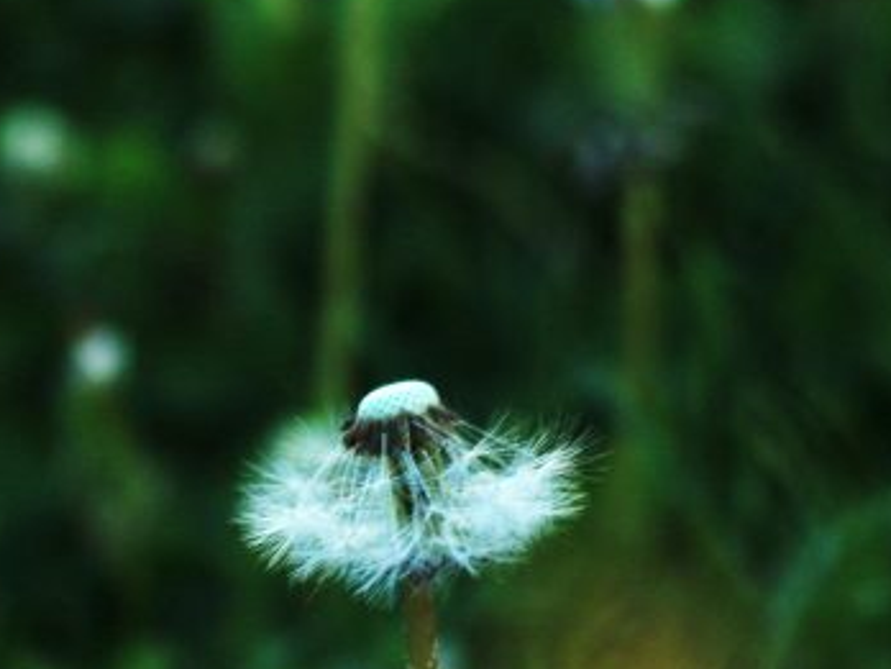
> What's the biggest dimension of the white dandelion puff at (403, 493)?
It measures roughly 3.8 cm.
